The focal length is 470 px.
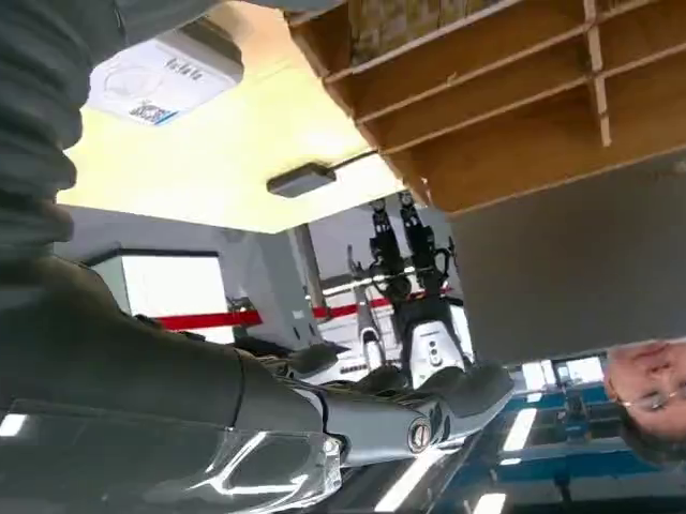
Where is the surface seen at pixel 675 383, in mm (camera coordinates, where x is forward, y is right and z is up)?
(726, 564, -216)

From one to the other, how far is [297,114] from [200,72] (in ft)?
0.475

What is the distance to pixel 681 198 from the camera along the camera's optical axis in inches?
11.75

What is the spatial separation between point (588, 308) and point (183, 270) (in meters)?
3.953

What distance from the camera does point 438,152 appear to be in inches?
10.59

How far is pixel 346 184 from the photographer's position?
64.3 cm

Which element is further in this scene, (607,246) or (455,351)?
(455,351)

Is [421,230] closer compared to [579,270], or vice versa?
[579,270]

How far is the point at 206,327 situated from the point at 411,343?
3.572ft

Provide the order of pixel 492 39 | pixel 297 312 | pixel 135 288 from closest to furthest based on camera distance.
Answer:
pixel 492 39, pixel 297 312, pixel 135 288

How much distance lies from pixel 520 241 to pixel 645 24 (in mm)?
188

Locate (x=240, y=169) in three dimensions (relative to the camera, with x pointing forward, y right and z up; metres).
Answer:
(0.515, -0.109, 0.094)

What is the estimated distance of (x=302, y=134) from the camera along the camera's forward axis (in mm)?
457

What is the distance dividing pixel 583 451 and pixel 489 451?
841 mm

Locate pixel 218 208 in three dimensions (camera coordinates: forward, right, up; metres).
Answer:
(0.626, -0.161, 0.064)

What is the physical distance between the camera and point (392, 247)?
2461 mm

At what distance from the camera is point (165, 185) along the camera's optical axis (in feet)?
1.677

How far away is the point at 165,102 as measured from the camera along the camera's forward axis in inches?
11.94

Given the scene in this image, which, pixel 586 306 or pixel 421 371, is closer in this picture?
pixel 586 306

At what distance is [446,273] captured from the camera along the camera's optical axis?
2391mm

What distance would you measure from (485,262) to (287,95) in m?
0.206

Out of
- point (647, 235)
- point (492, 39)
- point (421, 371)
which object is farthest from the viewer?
point (421, 371)

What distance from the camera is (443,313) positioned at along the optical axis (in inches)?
91.46
